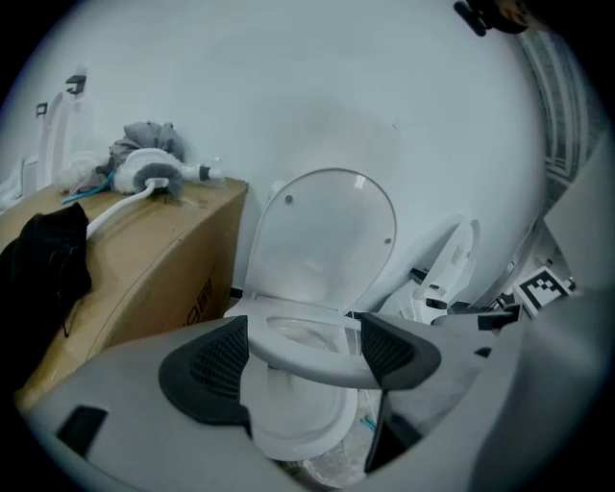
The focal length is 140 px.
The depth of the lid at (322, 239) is 33 centimetres.
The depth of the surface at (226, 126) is 35 centimetres.
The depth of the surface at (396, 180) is 48 centimetres.
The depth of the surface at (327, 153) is 43 centimetres.
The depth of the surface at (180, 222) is 20 centimetres.
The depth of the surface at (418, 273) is 75 centimetres.
